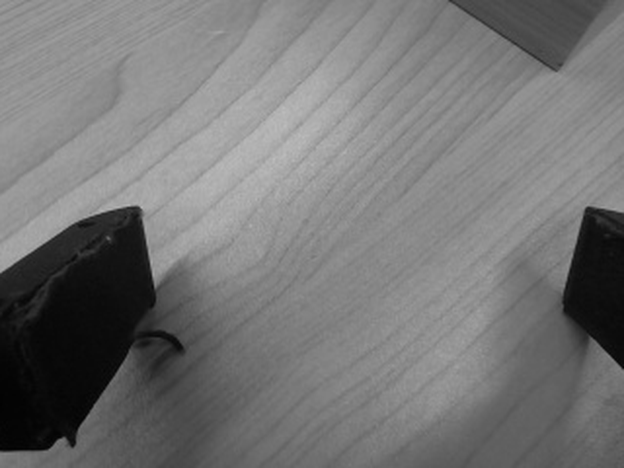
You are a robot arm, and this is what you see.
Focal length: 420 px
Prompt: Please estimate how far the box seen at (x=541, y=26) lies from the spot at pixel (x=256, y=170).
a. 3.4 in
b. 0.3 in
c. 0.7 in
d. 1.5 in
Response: a

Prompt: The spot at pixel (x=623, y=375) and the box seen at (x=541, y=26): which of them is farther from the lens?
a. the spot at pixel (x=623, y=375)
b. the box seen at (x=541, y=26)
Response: b

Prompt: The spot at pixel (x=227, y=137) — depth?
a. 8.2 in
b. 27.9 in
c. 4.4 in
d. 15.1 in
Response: c

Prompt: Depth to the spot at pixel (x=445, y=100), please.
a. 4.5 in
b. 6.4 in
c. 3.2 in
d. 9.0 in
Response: a

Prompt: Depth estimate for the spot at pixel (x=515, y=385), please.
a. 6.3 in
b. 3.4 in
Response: b

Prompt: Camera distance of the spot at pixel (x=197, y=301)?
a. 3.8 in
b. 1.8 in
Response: a

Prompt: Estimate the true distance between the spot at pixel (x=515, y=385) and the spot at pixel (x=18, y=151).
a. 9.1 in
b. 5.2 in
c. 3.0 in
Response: b

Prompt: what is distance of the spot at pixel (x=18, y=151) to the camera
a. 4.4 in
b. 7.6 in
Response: a

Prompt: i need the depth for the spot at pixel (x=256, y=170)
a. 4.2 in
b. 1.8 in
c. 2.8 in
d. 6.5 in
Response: a

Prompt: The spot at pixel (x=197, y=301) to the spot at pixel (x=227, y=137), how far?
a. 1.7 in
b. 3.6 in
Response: a

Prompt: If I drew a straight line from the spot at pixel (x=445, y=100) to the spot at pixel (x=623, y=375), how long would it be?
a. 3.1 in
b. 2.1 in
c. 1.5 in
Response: a

